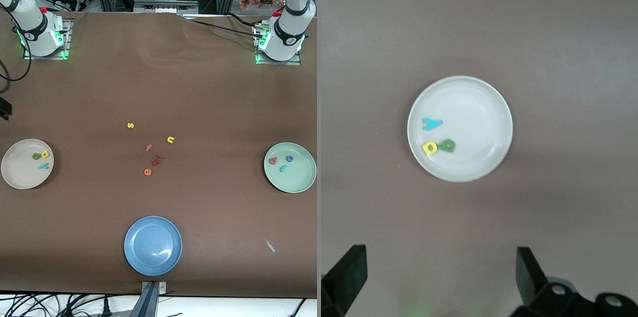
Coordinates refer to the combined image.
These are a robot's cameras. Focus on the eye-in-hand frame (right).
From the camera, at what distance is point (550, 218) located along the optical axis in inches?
23.12

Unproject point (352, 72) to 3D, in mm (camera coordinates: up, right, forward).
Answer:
(155, -228, 441)

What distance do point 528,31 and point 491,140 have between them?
213 millimetres

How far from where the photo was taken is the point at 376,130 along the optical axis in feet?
1.555

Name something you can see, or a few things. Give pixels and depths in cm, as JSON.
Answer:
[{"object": "beige plate", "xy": [478, 126], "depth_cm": 50.1}]

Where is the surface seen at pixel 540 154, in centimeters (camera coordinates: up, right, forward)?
(0.8, 12.6, 54.3)

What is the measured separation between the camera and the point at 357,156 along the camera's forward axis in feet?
1.578

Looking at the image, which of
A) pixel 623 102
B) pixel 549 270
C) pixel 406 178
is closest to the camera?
pixel 406 178

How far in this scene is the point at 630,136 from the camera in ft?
1.861

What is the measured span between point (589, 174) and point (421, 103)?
1.271 feet

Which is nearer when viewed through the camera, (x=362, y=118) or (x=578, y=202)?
(x=362, y=118)

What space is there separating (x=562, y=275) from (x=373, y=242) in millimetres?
456

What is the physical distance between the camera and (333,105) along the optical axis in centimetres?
44.9

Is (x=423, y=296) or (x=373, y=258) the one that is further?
(x=423, y=296)

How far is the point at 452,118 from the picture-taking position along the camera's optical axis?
1.602 feet

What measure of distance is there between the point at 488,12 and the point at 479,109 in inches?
6.78

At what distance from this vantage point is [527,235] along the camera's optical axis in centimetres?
59.0

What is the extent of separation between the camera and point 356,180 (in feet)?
1.618
